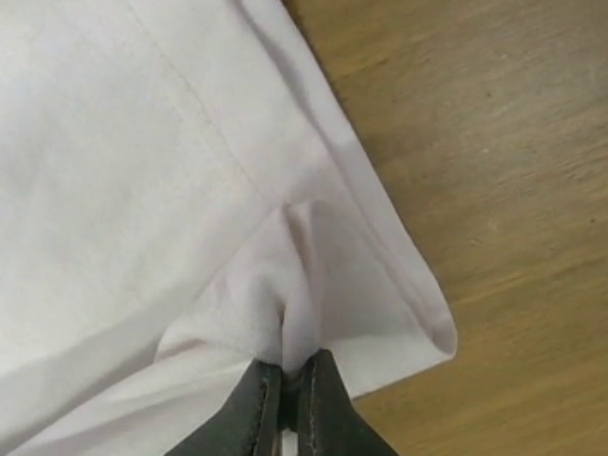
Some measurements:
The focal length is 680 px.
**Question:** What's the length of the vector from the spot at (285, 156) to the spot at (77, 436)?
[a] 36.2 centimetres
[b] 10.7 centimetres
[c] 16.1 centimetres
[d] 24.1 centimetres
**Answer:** [b]

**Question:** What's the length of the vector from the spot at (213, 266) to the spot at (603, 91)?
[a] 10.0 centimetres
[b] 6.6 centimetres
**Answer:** [a]

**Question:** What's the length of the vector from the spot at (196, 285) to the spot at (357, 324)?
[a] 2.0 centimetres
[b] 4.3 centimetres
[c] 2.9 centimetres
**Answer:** [b]

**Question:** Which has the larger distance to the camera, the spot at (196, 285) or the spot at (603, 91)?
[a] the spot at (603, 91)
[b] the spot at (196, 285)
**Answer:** [b]

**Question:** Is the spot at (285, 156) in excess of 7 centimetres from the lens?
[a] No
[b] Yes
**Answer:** [b]

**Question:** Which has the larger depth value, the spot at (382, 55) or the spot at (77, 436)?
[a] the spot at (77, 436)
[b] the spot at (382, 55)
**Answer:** [a]

